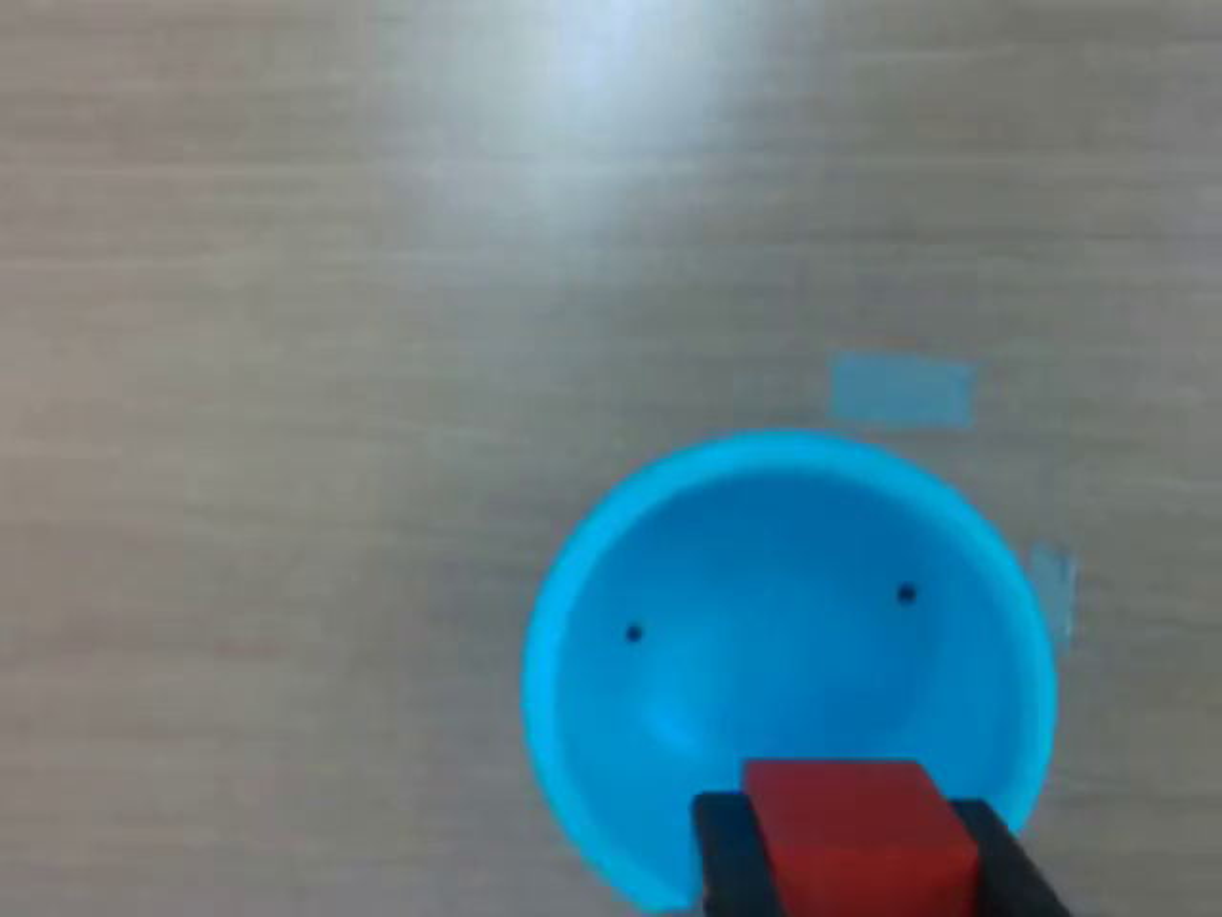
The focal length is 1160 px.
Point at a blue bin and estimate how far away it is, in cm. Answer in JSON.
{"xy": [774, 593], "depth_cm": 28.9}
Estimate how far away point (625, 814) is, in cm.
24.6
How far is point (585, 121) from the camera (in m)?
0.285
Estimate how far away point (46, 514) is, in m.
0.310
